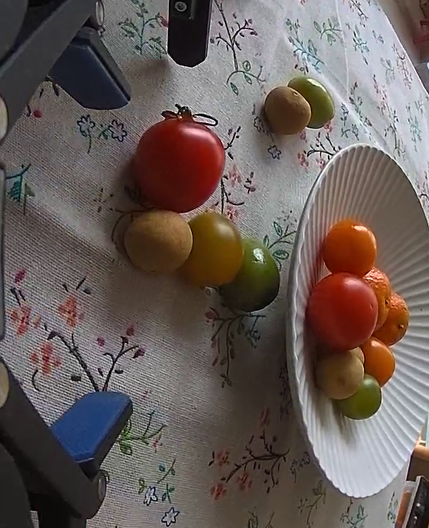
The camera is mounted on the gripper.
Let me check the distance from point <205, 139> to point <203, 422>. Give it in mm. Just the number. 120
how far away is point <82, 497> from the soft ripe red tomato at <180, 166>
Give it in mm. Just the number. 120
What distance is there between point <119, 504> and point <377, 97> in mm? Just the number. 361
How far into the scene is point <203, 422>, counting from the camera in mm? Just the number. 191
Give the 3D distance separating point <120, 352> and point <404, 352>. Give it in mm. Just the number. 224
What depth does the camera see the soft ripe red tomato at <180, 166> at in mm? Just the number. 165
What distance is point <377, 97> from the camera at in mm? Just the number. 358
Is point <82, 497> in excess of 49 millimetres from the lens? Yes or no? Yes.
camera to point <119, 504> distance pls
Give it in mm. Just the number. 155
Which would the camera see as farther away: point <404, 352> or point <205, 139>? point <404, 352>
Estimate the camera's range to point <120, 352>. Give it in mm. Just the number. 166
